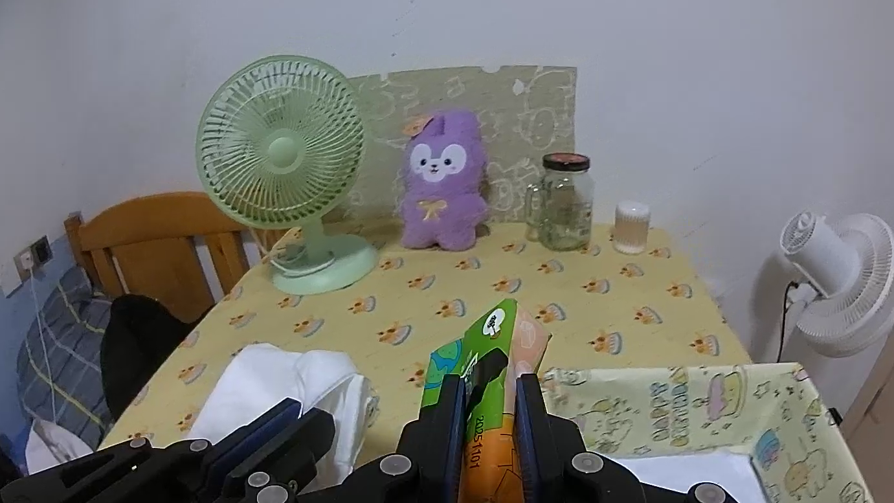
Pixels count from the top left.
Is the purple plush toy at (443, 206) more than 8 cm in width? Yes
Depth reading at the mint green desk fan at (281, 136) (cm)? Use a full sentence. The mint green desk fan at (281, 136) appears at a camera distance of 37.8 cm.
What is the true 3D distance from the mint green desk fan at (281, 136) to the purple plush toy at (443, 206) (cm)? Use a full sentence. Measured in 3D, the distance from the mint green desk fan at (281, 136) to the purple plush toy at (443, 206) is 26.8 cm.
